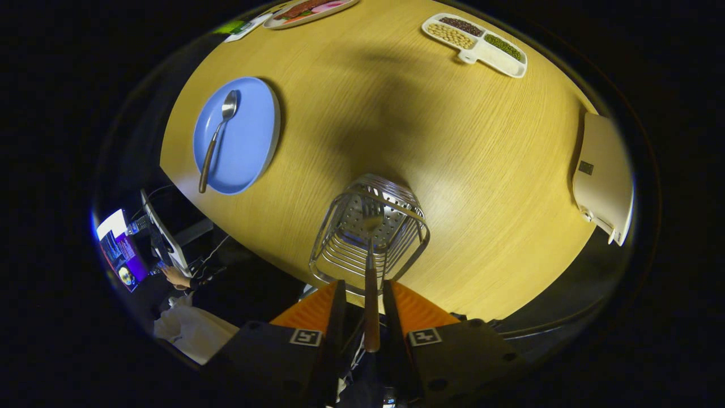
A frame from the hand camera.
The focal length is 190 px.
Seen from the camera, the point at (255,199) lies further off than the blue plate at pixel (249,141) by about 4.4cm.
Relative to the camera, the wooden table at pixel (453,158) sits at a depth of 18.6cm.
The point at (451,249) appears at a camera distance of 23.0cm.
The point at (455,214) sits 21.1cm from the camera.
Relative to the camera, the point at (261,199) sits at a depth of 24.8cm.
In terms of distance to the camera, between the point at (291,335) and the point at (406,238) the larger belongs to the point at (406,238).
